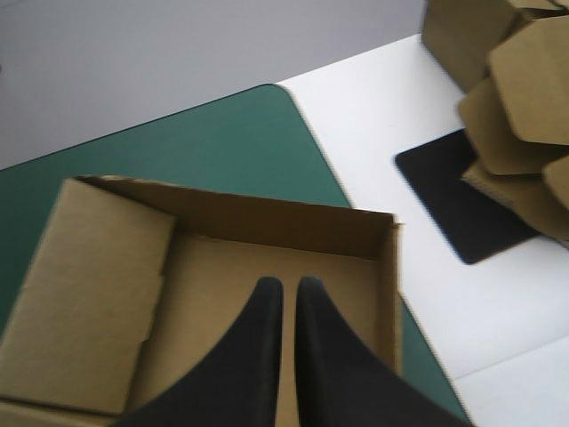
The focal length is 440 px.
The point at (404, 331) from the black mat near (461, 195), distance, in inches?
Around 7.2 inches

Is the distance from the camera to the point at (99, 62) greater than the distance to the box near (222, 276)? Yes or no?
Yes

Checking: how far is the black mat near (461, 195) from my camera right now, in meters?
Around 0.504 meters

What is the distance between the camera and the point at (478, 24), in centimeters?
Around 48.3 centimeters

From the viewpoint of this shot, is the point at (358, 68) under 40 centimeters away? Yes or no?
No

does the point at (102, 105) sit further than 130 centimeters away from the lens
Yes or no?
No

